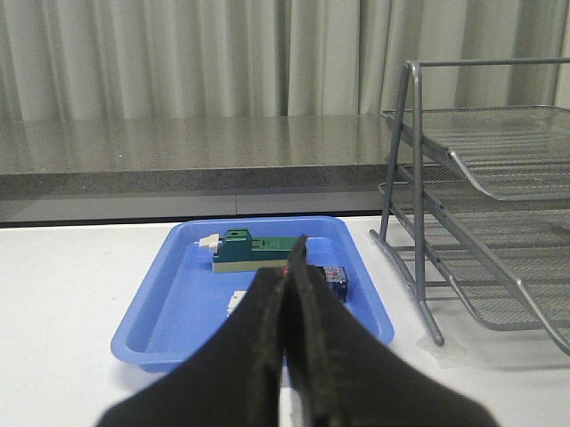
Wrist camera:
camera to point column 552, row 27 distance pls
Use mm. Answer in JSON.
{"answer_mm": 1176}
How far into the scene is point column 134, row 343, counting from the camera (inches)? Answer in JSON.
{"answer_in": 15.8}
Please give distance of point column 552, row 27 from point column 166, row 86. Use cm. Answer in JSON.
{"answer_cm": 103.2}
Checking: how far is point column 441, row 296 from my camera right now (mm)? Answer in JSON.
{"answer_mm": 502}
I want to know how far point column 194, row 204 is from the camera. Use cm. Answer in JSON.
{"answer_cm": 71.2}
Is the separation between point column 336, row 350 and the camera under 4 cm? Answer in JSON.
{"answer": false}
